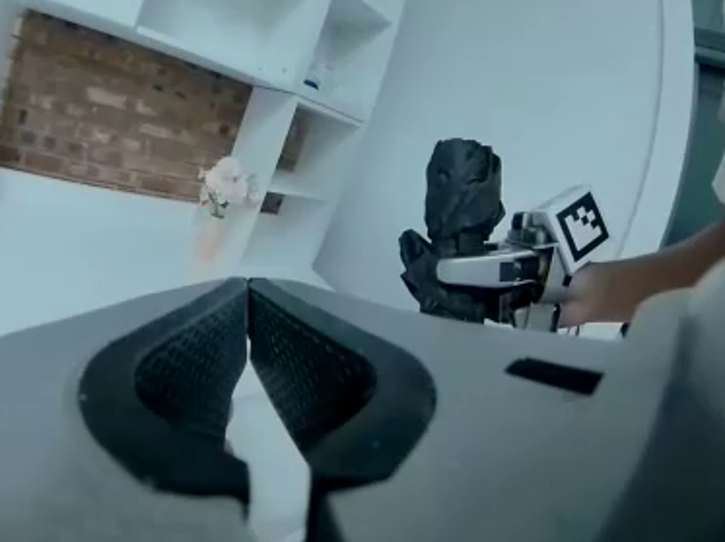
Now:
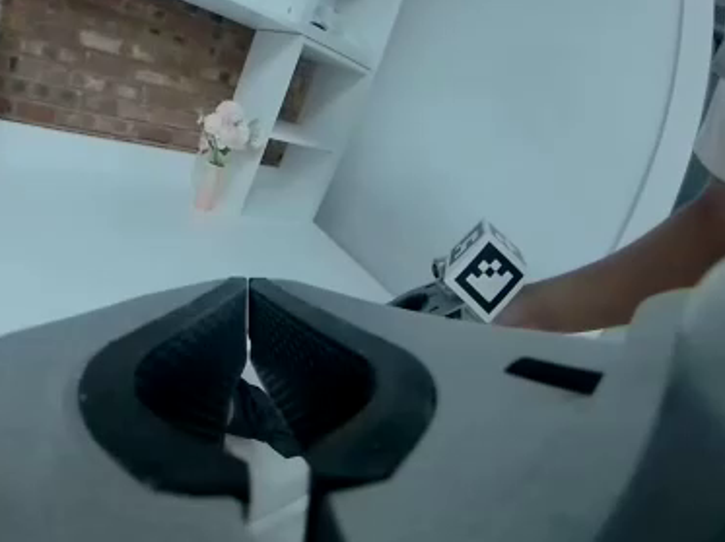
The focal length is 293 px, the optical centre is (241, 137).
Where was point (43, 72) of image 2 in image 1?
[51, 125]
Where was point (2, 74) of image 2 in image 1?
[12, 126]
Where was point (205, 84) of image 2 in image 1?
[205, 136]
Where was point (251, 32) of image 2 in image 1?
[248, 88]
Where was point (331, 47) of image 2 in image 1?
[324, 104]
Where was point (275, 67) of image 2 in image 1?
[271, 123]
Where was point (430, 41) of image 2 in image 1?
[420, 90]
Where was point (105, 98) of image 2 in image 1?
[110, 150]
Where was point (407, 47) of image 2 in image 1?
[398, 96]
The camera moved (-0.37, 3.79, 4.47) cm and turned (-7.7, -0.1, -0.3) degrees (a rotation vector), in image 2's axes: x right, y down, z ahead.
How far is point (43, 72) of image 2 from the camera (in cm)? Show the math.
Match in image 1: (51, 125)
Lens distortion: too large to triangulate
Estimated depth ≈ 69.6 cm
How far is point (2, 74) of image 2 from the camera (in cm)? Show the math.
Match in image 1: (12, 126)
Lens distortion: too large to triangulate
Estimated depth ≈ 64.7 cm
